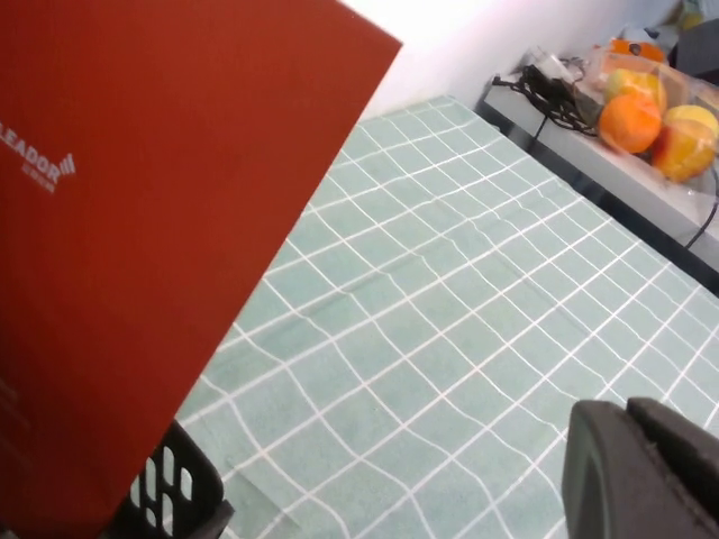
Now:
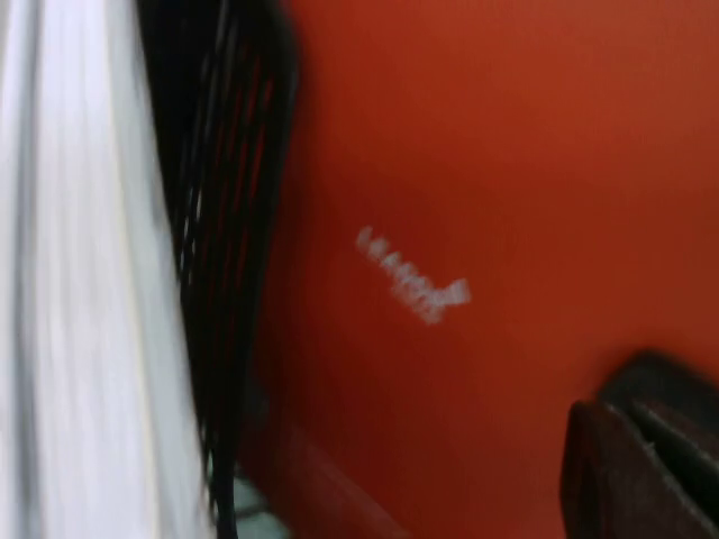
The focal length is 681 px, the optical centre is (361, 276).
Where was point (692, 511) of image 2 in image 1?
on the gripper
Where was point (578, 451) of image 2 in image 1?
on the gripper
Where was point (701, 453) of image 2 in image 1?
on the gripper
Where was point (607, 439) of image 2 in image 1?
on the gripper
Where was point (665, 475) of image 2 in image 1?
on the gripper
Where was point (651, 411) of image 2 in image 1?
on the gripper
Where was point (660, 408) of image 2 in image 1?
on the gripper
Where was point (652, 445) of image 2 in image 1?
on the gripper
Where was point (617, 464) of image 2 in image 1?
on the gripper
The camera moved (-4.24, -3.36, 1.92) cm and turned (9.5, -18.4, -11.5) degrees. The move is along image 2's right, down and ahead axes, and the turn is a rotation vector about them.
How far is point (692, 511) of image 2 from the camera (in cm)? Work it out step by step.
Same point in image 1: it moves with the camera, so can't triangulate
Estimated depth: about 8.1 cm
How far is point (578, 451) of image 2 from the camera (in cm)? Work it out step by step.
Same point in image 1: it moves with the camera, so can't triangulate
Estimated depth: about 10.8 cm
